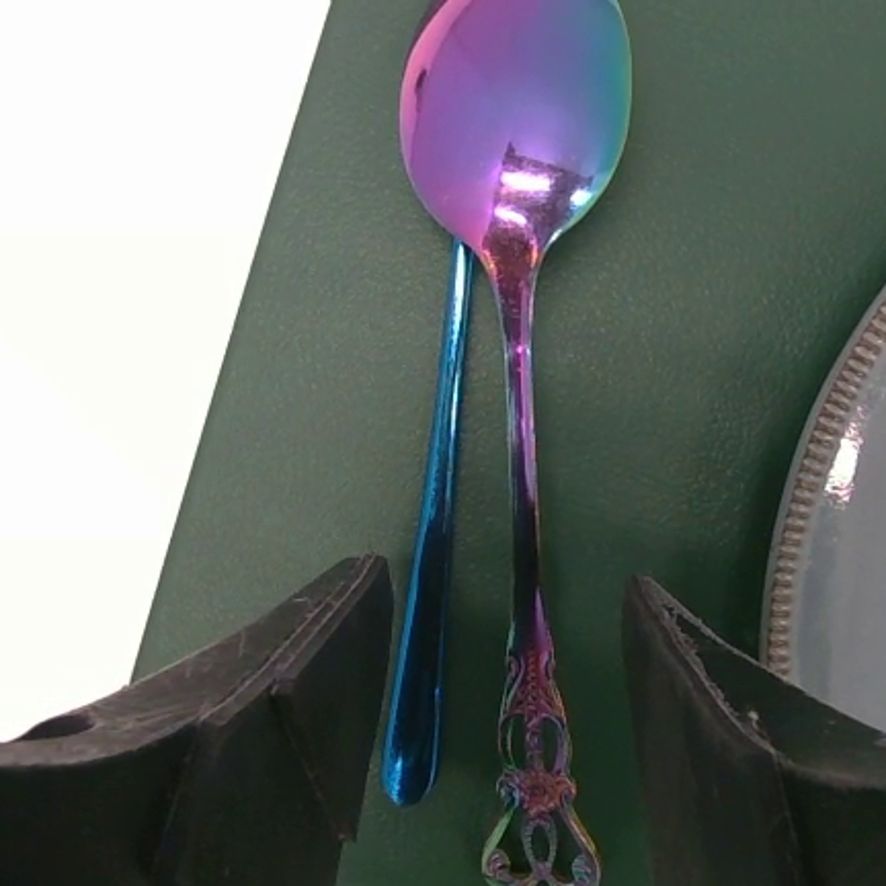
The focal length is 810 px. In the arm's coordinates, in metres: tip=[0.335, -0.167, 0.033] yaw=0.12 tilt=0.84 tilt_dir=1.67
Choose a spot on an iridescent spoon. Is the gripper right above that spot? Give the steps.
Iridescent spoon: at (513, 83)
Going straight down, the gripper lands at: (507, 574)
Error right in the picture ~ 0.001 m
Error up in the picture ~ 0.094 m
Picture right, in the arm's axes = (cos(yaw), sin(yaw)) = (cos(0.12), sin(0.12)) = (0.993, 0.120)
Picture up, in the arm's axes = (-sin(yaw), cos(yaw)) = (-0.120, 0.993)
Move = error right * picture right + error up * picture up = 0.001 * (0.993, 0.120) + 0.094 * (-0.120, 0.993) = (-0.010, 0.093) m
Goal = tip + move = (0.335, -0.167) + (-0.010, 0.093) = (0.325, -0.074) m
Distance to move = sqrt((-0.010)**2 + 0.093**2) = 0.094 m
Lined up (within 0.02 m)? 0.094 >= 0.02, so no
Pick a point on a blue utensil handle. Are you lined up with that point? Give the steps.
Blue utensil handle: at (409, 770)
Going straight down, the gripper lands at: (507, 574)
Error right in the picture ~ -0.021 m
Error up in the picture ~ -0.043 m
Picture right, in the arm's axes = (cos(yaw), sin(yaw)) = (cos(0.12), sin(0.12)) = (0.993, 0.120)
Picture up, in the arm's axes = (-sin(yaw), cos(yaw)) = (-0.120, 0.993)
Move = error right * picture right + error up * picture up = -0.021 * (0.993, 0.120) + (-0.043) * (-0.120, 0.993) = (-0.016, -0.045) m
Goal = tip + move = (0.335, -0.167) + (-0.016, -0.045) = (0.319, -0.212) m
Distance to move = sqrt((-0.016)**2 + (-0.045)**2) = 0.048 m
Lined up (within 0.02 m)? 0.048 >= 0.02, so no
